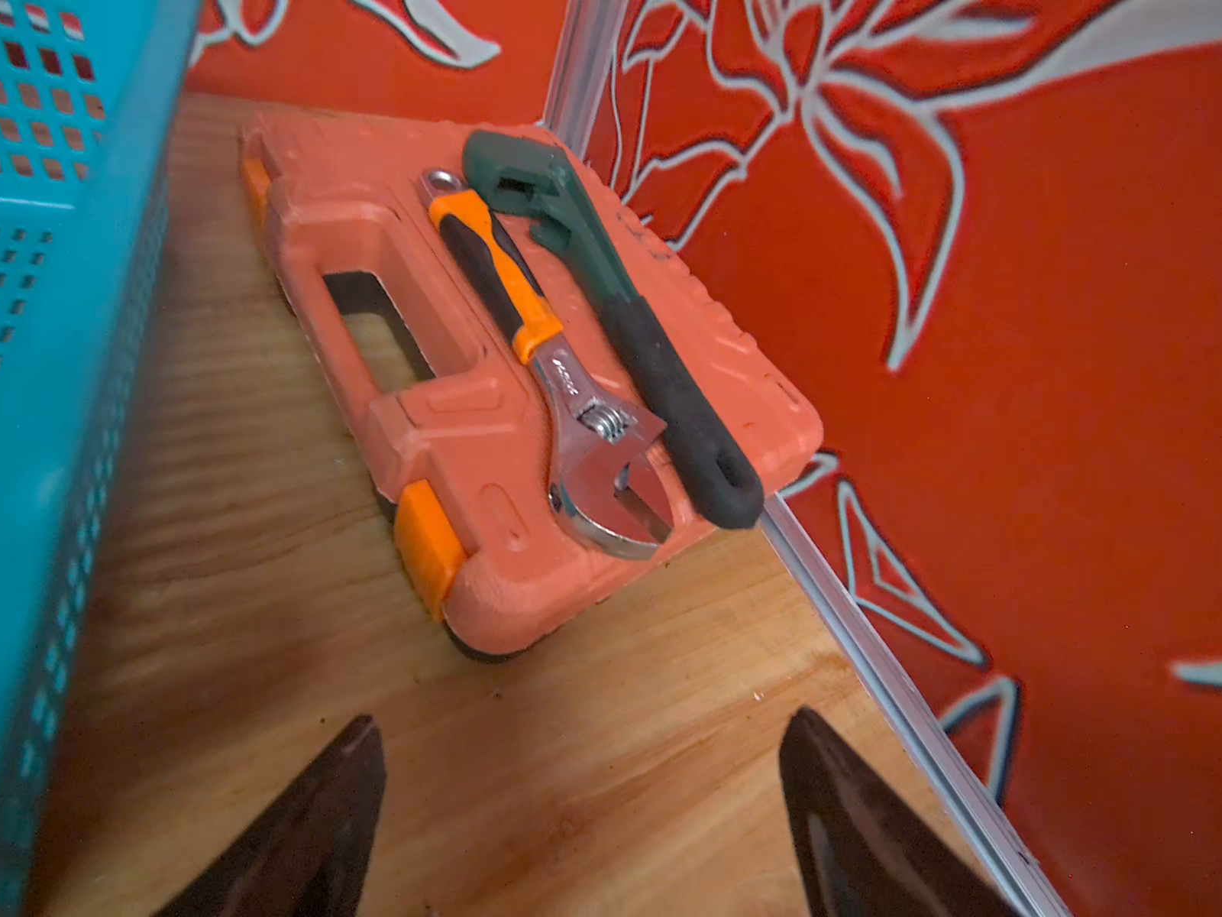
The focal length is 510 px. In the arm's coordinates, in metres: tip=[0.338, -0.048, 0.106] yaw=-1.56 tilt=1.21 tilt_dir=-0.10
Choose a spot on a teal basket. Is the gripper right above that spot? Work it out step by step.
Teal basket: pixel (19, 97)
Spot straight below the gripper: (503, 821)
Error right in the image ≈ -0.246 m
Error up in the image ≈ 0.222 m
Image right, in the arm's axes = (cos(yaw), sin(yaw)) = (cos(-1.56), sin(-1.56)) = (0.011, -1.000)
Image up, in the arm's axes = (-sin(yaw), cos(yaw)) = (1.000, 0.011)
Move = error right × image right + error up × image up = -0.246 × (0.011, -1.000) + 0.222 × (1.000, 0.011) = (0.219, 0.248) m
Goal = tip + move = (0.338, -0.048) + (0.219, 0.248) = (0.557, 0.200) m
Length of the move = √(0.219² + 0.248²) = 0.331 m
Lined up (within 0.02 m)? 0.331 ≥ 0.02, so no
